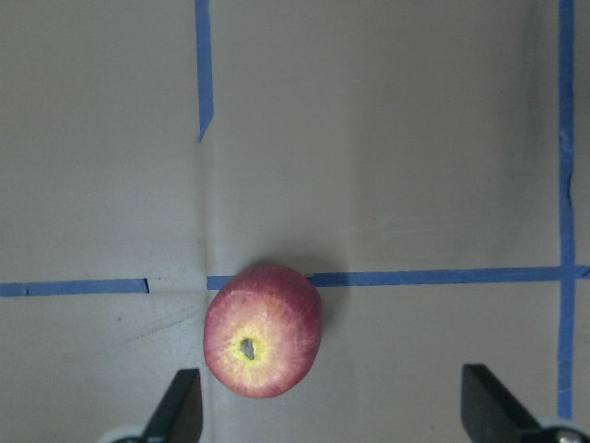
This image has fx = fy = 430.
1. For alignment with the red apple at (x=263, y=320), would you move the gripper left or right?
Left.
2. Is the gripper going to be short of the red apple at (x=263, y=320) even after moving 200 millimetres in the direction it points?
No.
